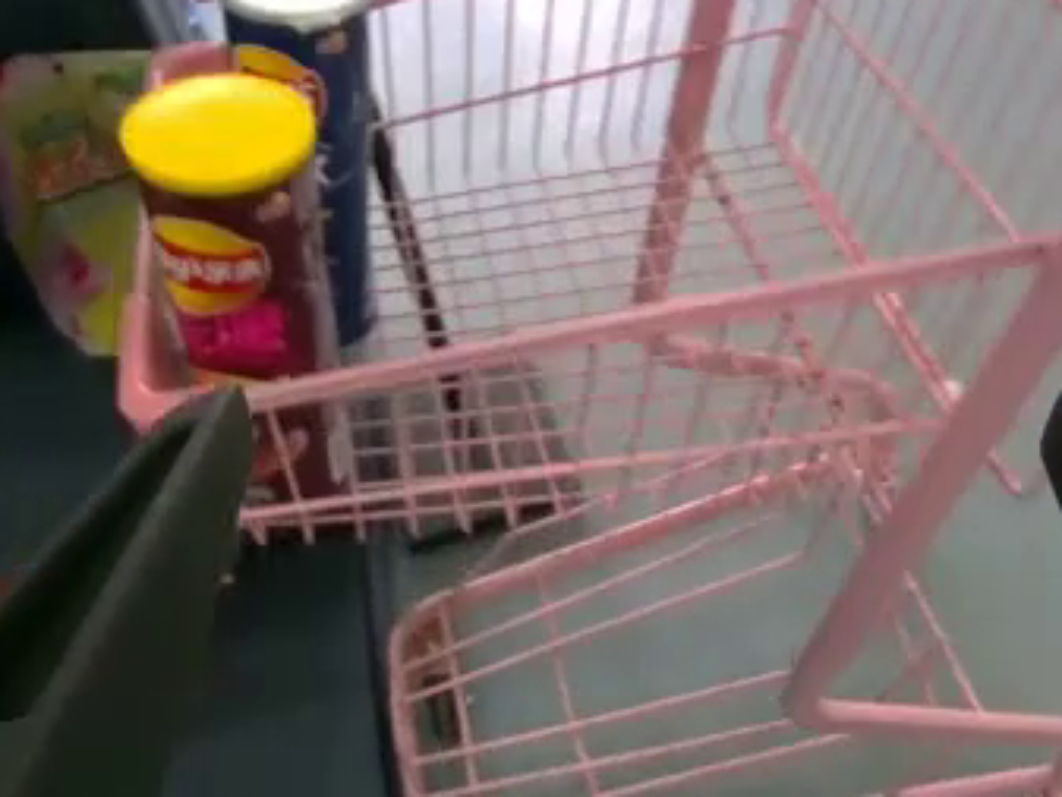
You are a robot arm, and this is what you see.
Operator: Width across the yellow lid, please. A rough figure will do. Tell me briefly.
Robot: Side to side, the width of the yellow lid is about 7 centimeters.
